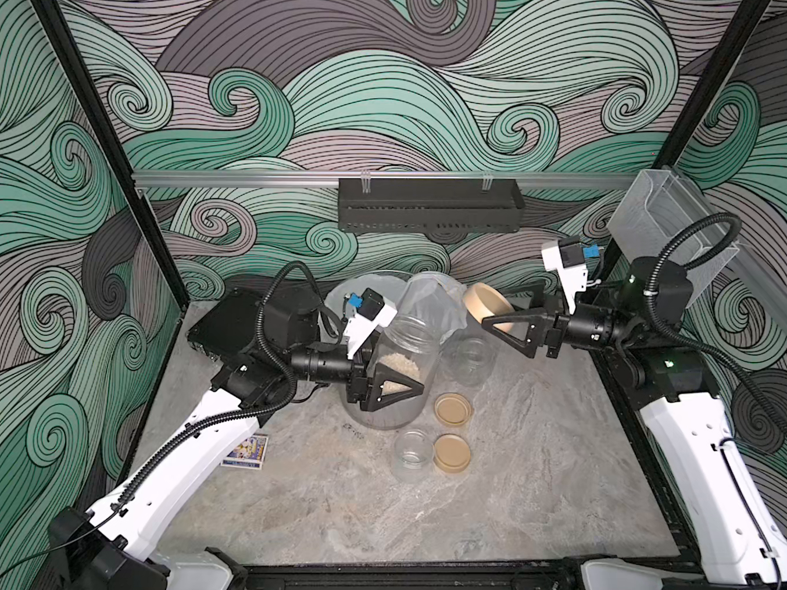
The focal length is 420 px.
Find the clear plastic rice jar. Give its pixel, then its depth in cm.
(473, 360), 99.5 cm
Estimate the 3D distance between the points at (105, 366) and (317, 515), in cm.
55.4
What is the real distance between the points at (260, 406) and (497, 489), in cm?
60.5
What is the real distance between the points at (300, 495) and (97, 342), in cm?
53.6
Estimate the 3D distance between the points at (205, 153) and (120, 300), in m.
0.387
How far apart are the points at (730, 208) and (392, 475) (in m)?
0.832
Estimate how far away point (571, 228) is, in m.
1.094
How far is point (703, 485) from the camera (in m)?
0.420
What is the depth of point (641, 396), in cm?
48.5
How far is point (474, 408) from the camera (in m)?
1.002
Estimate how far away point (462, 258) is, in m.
1.176
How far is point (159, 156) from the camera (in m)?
0.947
